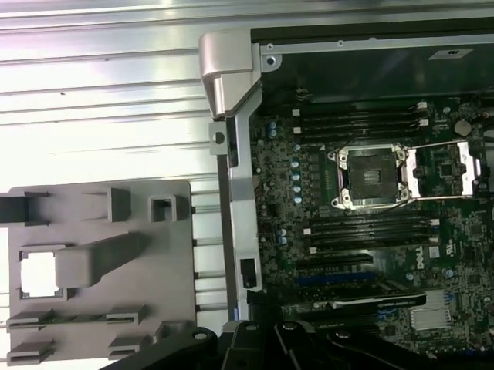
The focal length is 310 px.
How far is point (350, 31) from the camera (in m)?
0.213
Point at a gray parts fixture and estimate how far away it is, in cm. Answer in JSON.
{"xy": [102, 257], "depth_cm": 25.2}
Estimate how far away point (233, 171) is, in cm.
22.3
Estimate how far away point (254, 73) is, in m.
0.213
